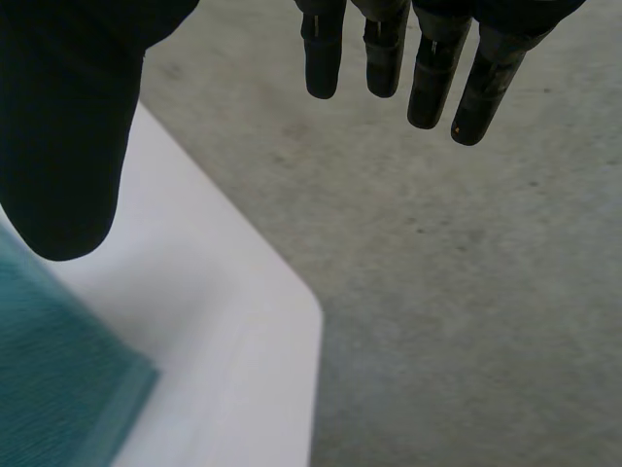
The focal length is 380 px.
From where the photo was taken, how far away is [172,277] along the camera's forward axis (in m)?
0.408

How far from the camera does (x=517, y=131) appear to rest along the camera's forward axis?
0.535 m

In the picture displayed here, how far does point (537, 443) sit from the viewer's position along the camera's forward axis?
2.403ft

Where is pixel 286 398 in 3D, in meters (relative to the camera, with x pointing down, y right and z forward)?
(0.190, -0.024, 0.432)

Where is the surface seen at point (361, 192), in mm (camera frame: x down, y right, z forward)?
(-60, 84, 602)

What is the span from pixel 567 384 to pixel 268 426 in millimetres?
588

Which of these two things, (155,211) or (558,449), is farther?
(558,449)

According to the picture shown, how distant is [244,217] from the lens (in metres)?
0.635

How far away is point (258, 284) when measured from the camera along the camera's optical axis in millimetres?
539

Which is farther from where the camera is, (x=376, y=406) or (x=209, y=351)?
(x=376, y=406)

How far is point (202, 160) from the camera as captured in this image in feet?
1.995

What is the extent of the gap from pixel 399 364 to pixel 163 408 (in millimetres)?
504

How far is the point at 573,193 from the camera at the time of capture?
0.557 metres

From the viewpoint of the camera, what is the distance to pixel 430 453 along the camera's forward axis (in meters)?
0.777

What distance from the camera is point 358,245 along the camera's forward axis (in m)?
0.634

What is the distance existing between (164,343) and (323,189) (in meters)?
0.347

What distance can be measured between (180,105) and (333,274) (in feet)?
1.200

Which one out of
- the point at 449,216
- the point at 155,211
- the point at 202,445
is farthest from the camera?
the point at 449,216

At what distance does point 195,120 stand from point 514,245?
53.4 centimetres

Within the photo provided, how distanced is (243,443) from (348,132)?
42.6 cm

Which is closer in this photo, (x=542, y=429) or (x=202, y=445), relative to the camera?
(x=202, y=445)

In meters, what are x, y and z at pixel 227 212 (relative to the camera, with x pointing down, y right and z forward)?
(-0.028, -0.124, 0.599)

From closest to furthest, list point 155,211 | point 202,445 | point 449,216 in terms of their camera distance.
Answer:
point 202,445
point 155,211
point 449,216
